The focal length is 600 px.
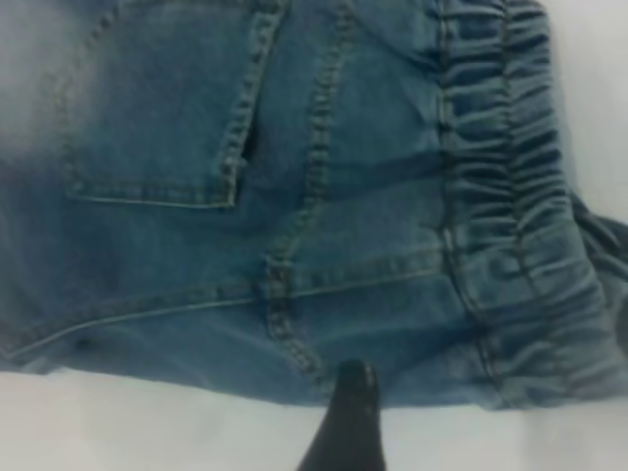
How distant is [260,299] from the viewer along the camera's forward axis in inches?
9.80

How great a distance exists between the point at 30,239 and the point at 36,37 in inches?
4.88

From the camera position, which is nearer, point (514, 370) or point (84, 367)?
point (514, 370)

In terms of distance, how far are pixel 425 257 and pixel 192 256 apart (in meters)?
0.115

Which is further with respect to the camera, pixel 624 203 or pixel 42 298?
pixel 42 298

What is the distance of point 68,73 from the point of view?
350 mm

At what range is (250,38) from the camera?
0.300 metres

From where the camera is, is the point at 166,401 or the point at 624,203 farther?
the point at 166,401

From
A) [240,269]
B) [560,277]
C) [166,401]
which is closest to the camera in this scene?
[560,277]

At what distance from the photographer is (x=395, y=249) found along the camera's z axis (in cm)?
22.4

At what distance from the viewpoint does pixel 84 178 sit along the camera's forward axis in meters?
0.333

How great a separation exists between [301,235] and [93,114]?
0.159 metres

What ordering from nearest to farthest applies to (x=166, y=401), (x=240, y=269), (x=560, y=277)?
(x=560, y=277), (x=240, y=269), (x=166, y=401)

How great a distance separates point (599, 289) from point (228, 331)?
150 mm

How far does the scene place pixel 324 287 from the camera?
0.235m

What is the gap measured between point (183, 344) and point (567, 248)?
180 millimetres

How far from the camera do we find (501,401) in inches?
8.33

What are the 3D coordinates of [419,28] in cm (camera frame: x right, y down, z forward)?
(4.9, -9.3, 26.4)

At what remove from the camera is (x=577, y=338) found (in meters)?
0.198

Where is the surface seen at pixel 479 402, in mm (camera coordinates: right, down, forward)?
(62, 59, 217)

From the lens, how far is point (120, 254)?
0.311 m

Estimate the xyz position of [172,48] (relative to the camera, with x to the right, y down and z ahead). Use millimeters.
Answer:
(-72, -102, 317)
